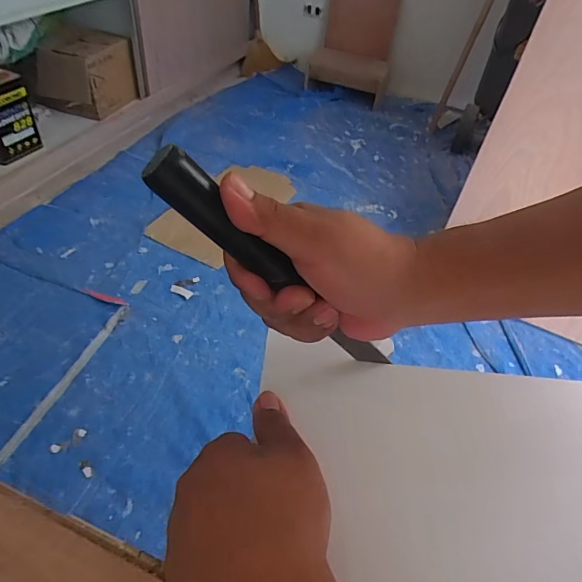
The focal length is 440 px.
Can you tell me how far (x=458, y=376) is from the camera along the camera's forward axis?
332 mm

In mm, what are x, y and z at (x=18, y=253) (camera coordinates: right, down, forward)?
(-799, -111, 1293)

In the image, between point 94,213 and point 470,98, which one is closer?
point 94,213

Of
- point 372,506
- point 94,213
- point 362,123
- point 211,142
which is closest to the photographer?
point 372,506

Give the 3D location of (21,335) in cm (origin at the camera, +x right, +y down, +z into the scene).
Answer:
(-67.3, 11.2, 110.3)

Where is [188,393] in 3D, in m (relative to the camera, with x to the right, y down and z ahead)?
(-0.239, 0.237, 1.026)

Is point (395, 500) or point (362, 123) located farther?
point (362, 123)

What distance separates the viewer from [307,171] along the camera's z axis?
5.614ft

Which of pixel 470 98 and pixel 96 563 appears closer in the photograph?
pixel 96 563

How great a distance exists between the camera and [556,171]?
1.182 m

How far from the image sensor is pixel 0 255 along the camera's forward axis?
1.282 m

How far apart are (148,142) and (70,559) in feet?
5.794

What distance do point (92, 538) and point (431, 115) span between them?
211.8 centimetres

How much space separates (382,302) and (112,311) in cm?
105.1

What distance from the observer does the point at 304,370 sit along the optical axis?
1.061 feet

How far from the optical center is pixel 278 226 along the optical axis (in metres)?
0.233

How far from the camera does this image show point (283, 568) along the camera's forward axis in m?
0.184

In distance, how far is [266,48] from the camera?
7.857 feet

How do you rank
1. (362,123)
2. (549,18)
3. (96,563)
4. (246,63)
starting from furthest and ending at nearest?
(246,63) > (362,123) > (549,18) > (96,563)

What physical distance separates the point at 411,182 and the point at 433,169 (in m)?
0.179

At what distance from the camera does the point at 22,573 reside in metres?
0.240

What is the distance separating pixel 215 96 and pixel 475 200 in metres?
1.478

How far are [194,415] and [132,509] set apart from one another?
21.8 cm
